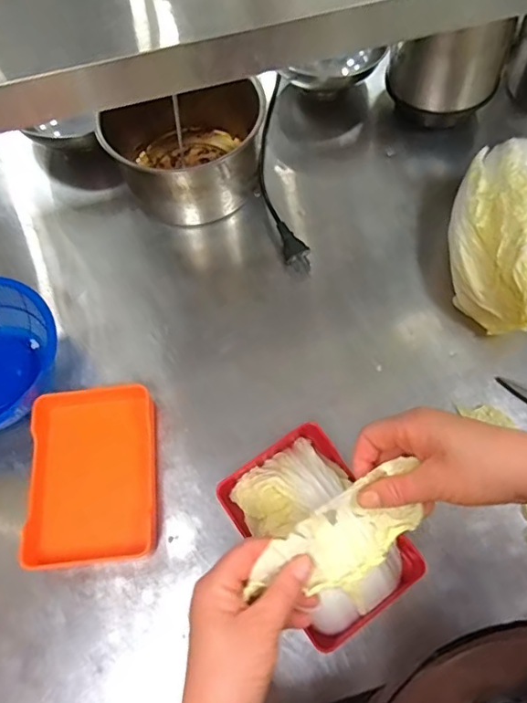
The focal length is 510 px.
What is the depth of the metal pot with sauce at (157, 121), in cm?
64.5
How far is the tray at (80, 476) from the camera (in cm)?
50.3
